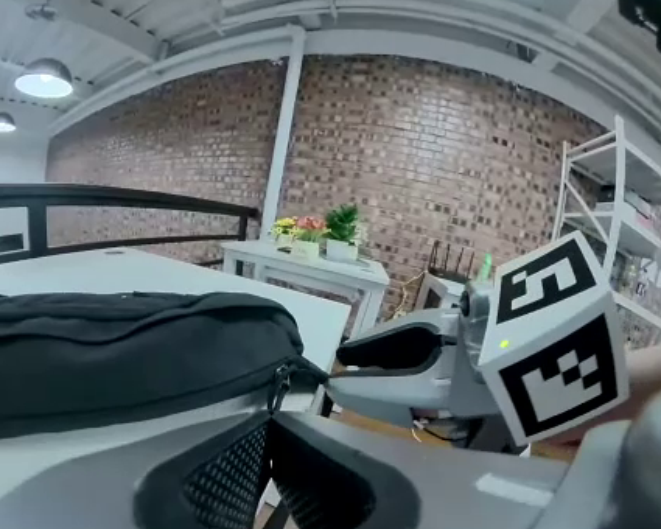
camera distance the point at <476, 246> minus the point at <307, 274> = 0.6 m
the point at <476, 246> to the point at <196, 288> straight line = 1.9 m
the point at <248, 260> vs the point at <445, 217> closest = The point at <248, 260>
Euclidean distance the point at <307, 274> to the point at <234, 150> = 1.6 m
the point at <234, 150> vs the point at <196, 288> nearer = The point at <196, 288>
the point at <185, 94> depth (from camera) = 1.9 m
